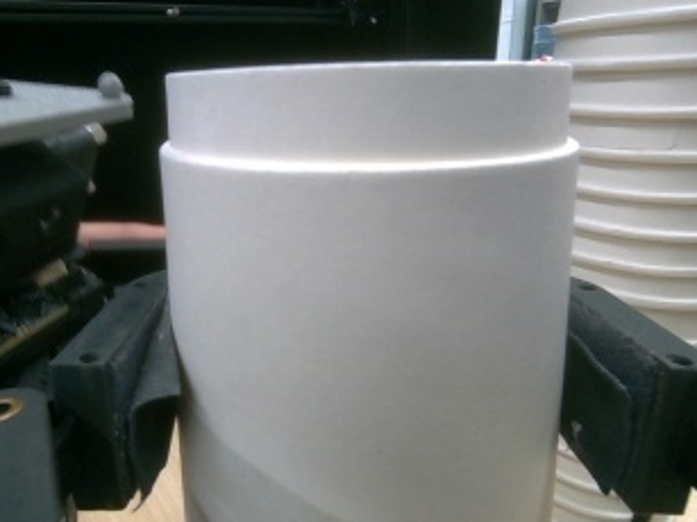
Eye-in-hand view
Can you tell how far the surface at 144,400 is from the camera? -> 0.067 m
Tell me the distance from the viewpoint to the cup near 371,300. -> 0.058 m
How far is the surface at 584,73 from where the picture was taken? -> 0.185 m
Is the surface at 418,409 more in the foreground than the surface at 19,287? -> Yes
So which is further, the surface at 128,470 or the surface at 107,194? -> The surface at 107,194
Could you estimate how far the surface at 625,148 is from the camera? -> 0.179 m
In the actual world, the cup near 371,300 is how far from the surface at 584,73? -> 0.168 m
